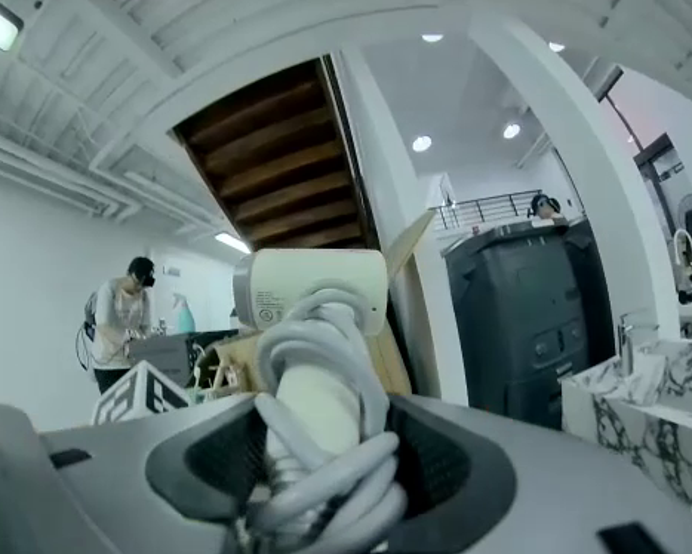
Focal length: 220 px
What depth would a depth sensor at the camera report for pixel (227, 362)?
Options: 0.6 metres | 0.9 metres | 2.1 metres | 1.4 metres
0.6 metres
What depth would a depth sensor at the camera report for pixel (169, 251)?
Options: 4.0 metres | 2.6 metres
2.6 metres
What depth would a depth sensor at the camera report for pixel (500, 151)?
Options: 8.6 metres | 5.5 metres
5.5 metres
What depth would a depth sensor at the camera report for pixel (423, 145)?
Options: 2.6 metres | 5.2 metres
5.2 metres
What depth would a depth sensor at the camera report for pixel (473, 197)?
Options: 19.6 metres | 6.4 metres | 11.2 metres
6.4 metres
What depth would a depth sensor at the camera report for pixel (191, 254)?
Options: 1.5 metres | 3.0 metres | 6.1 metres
3.0 metres
